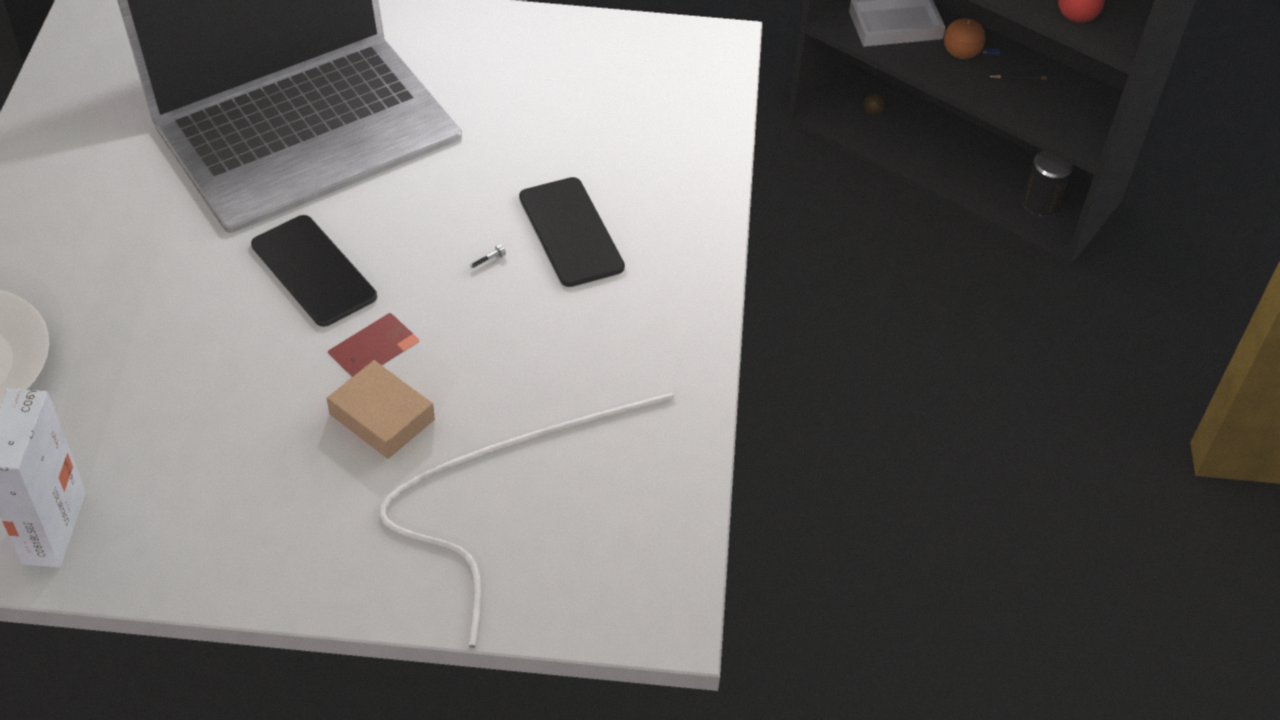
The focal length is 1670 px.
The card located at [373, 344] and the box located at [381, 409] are 0.12 metres apart.
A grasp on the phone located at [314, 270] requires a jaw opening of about 0.08 metres.
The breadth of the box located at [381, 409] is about 0.09 metres.
